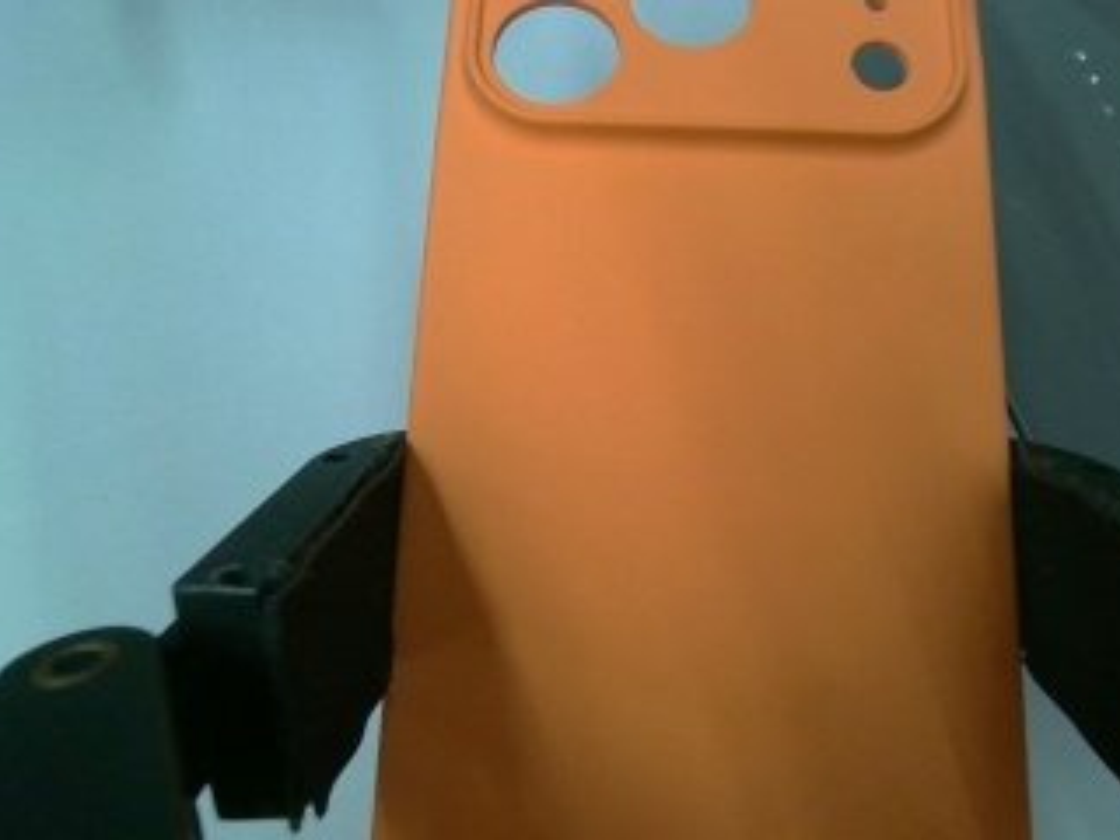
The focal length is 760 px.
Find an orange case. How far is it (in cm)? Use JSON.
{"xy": [705, 621], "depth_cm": 8.5}
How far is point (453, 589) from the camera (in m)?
0.086
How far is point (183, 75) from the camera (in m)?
0.180
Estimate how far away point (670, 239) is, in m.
0.091
